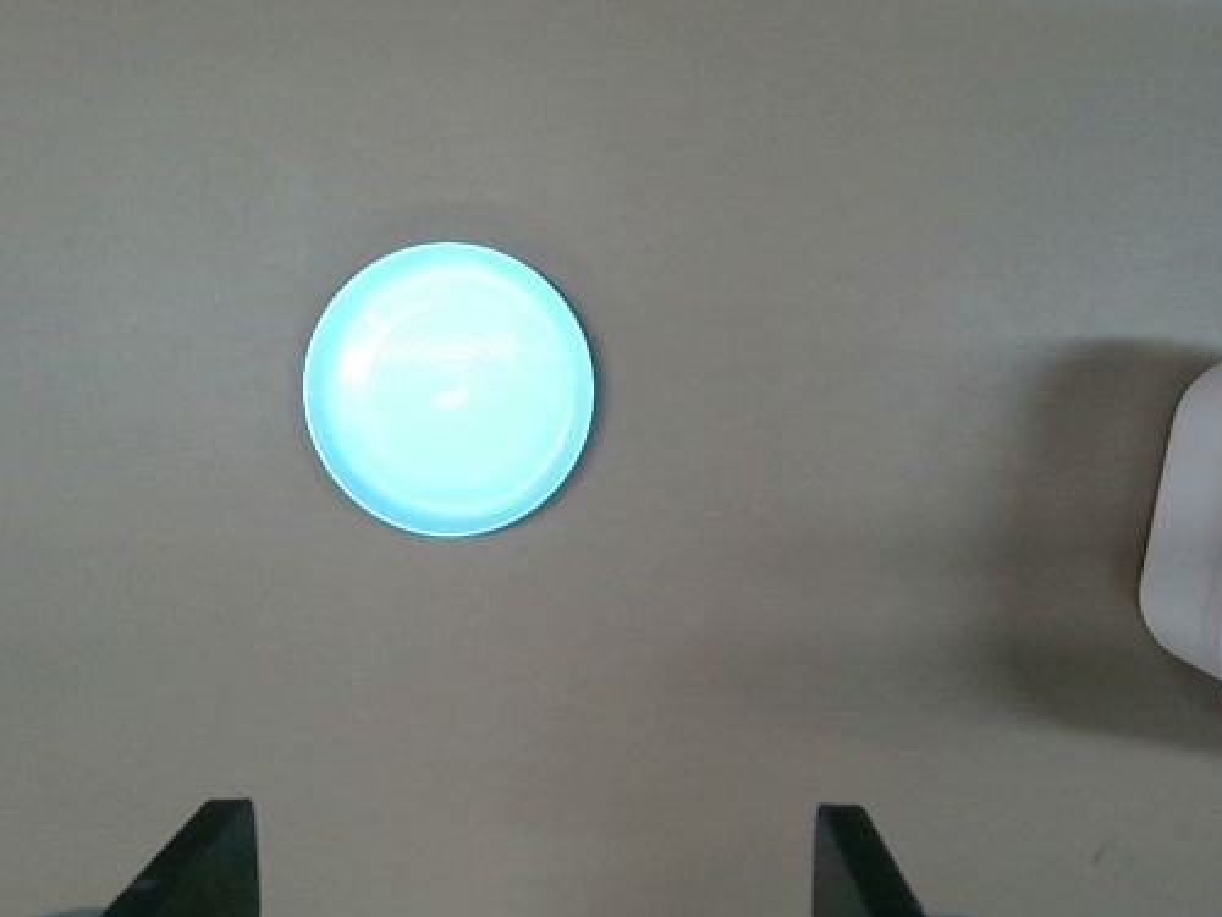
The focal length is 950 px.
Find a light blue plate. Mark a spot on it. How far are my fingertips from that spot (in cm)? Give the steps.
Where the fingertips would meet: at (534, 857), depth ≈ 16.4 cm
Light blue plate: at (448, 365), depth ≈ 61.2 cm
Forward = object depth - fingertip depth = 61.2 - 16.4 = 44.8 cm
Right of the fingertips ≈ -8.4 cm
Down from the fingertips ≈ -14.9 cm
Total distance = √(forward² + right² + down²) = √(44.8² + (-8.4)² + (-14.9)²) = 48.0 cm
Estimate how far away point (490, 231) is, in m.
0.610
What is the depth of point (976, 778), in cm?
63.1
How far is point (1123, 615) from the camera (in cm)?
61.9
